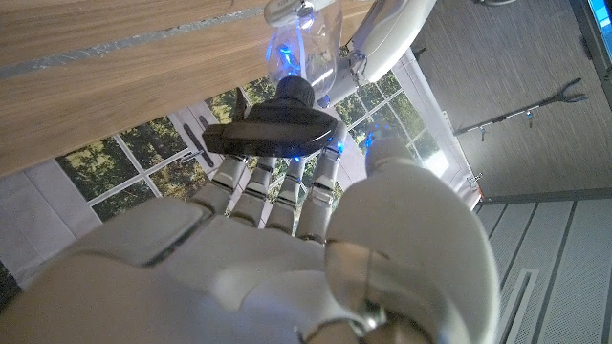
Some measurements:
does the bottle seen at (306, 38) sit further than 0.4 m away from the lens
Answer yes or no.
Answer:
no
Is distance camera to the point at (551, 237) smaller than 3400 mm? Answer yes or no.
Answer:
yes
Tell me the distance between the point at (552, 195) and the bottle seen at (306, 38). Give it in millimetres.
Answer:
About 2376 mm apart.
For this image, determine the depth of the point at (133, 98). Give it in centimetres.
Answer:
Roughly 42.8 cm from the viewpoint.
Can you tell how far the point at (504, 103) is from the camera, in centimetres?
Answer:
Roughly 158.0 cm.
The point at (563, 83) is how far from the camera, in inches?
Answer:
Looks like 52.2 in.
